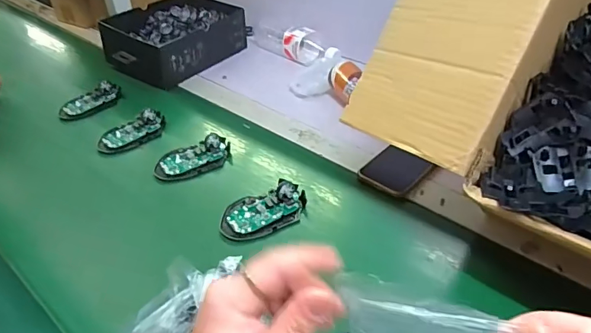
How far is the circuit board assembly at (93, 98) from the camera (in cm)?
82.9
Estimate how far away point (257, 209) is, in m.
0.571
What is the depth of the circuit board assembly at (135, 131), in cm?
73.8
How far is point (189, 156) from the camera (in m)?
0.663
